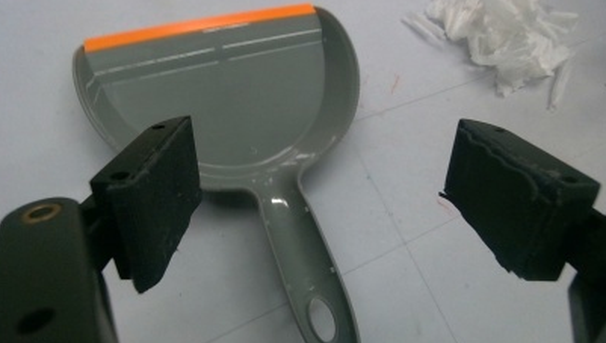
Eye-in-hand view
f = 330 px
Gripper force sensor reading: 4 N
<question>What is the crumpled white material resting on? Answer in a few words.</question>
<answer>On the pale, flat surface.</answer>
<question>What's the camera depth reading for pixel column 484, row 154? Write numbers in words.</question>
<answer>Nine centimetres.</answer>
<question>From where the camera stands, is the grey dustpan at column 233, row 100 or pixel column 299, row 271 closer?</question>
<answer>Pixel column 299, row 271.</answer>
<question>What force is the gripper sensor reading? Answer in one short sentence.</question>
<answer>The gripper force sensor reads 4 N.</answer>
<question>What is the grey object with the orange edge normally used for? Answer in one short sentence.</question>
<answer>It is used to collect dirt and debris swept up from a surface.</answer>
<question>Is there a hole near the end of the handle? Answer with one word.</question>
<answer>Yes</answer>
